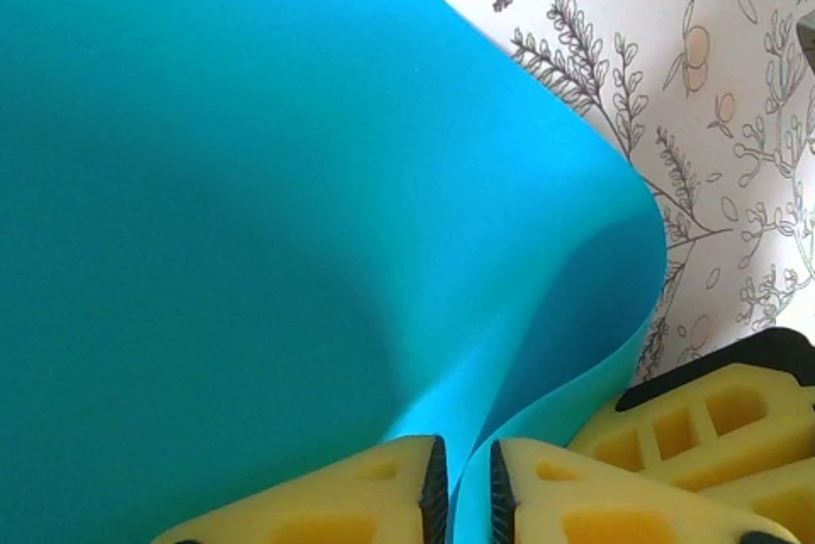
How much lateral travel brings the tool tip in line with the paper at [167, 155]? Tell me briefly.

The lateral offset of the paper at [167, 155] from the gripper fingertips is 1.3 inches left.

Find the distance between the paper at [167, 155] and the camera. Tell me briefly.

The z-distance from the camera to the paper at [167, 155] is 2.8 inches.

